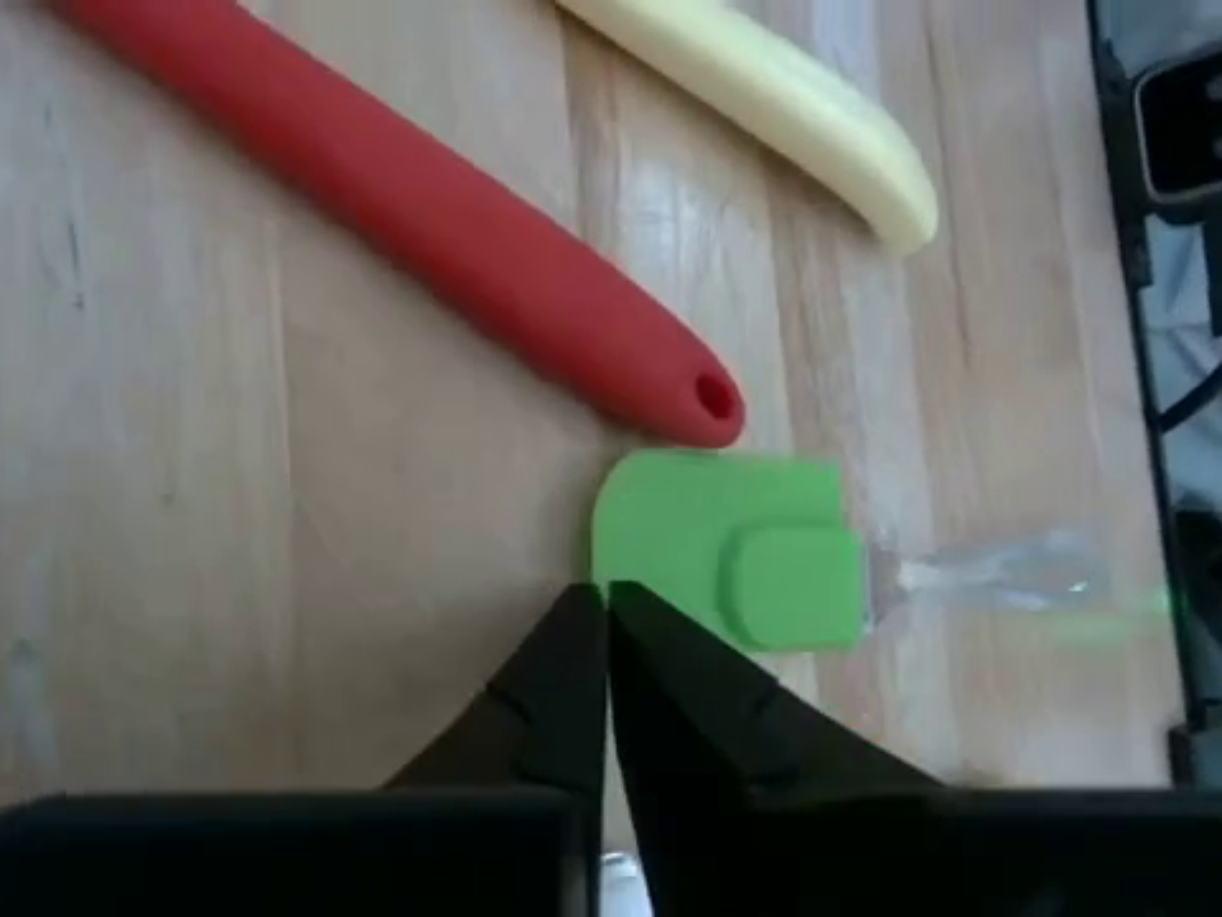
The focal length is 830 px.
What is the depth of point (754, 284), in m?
0.13
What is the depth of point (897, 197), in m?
0.14
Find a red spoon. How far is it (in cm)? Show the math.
Position in the image: (546, 296)
Edge pixels: (375, 247), (447, 148)
Apparent span = √((447 - 375)² + (247 - 148)²) = 122 px
Real span ≈ 1.3 cm
Distance from the camera = focal length × real span / apparent span = 830 × 1.3 / 122 = 8.8 cm
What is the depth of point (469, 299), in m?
0.09
